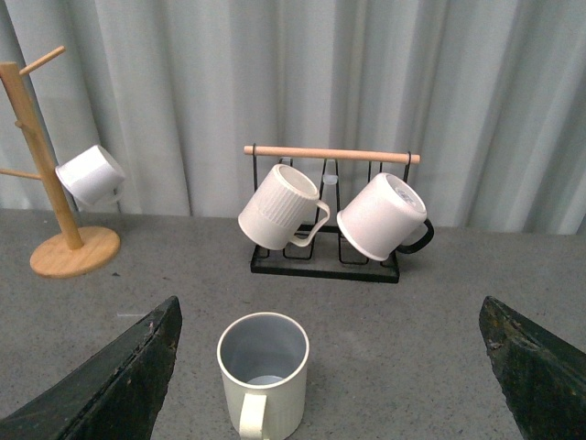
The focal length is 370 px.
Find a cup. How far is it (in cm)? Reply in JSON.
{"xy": [263, 348], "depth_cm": 37.9}
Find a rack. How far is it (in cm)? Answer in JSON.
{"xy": [296, 261], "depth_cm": 57.9}
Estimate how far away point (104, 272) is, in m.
0.555
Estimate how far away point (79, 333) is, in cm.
45.2
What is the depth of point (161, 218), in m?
0.694
